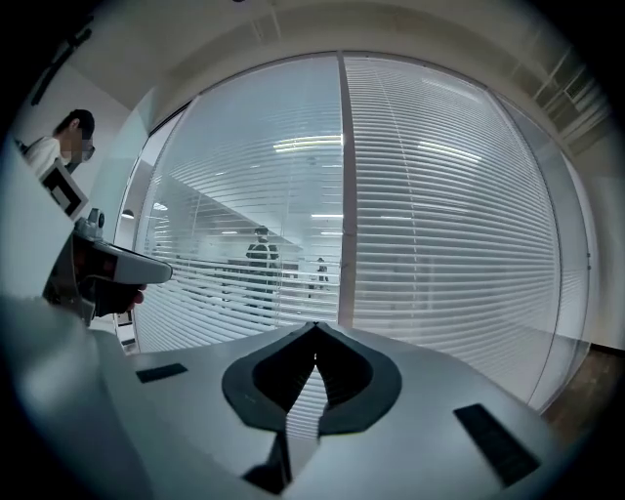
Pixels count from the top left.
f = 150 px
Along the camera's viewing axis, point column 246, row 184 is 16.0 inches out.
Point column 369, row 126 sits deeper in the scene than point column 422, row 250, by 2.2 inches.
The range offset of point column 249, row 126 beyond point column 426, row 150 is 4.3 inches.
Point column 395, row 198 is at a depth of 13.0 inches.
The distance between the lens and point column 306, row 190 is 14.7 inches.
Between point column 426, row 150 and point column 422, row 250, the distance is 12.1 inches.
